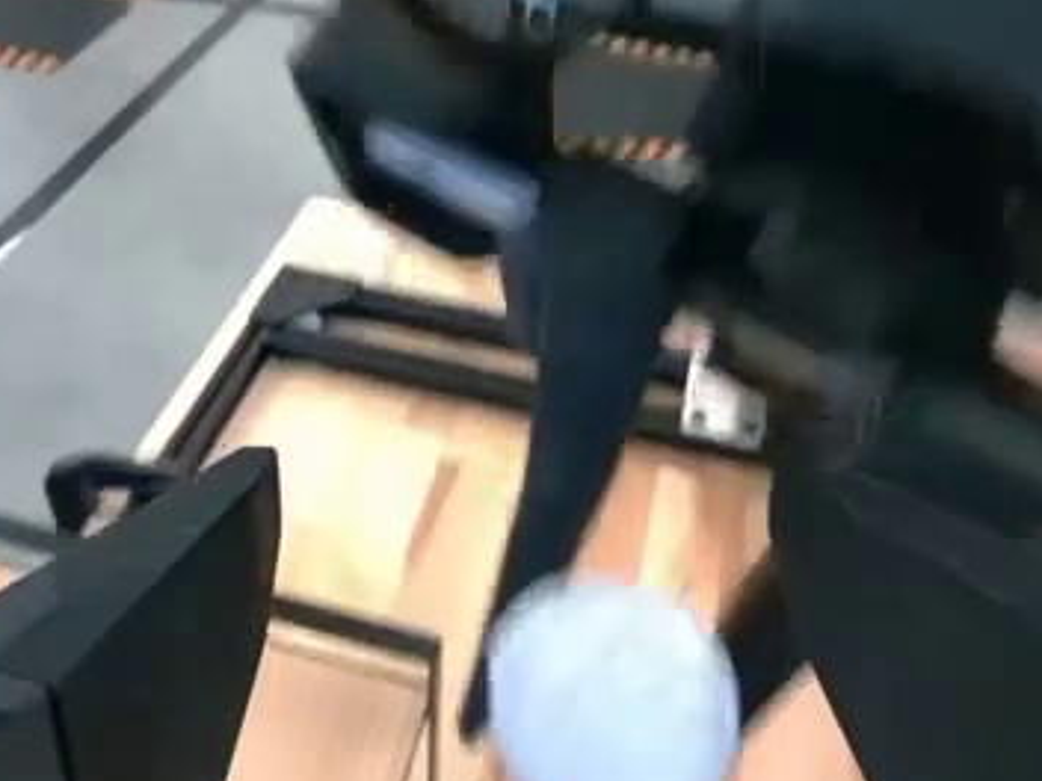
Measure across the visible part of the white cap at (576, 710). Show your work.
True size ≈ 2.6 cm
Endpoints: (489, 710), (738, 710)
Size in pixels = 738 − 489 = 249 px
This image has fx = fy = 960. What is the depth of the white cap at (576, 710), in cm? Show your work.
Depth = focal length × true size ÷ size in pixels = 960 × 2.6 ÷ 249 = 10.0 cm
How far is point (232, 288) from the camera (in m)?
1.98
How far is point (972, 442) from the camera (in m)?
0.13
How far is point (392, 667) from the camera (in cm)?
34.3
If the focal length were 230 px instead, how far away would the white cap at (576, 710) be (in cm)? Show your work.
Depth = focal length × true size ÷ size in pixels = 230 × 2.6 ÷ 249 = 2.4 cm
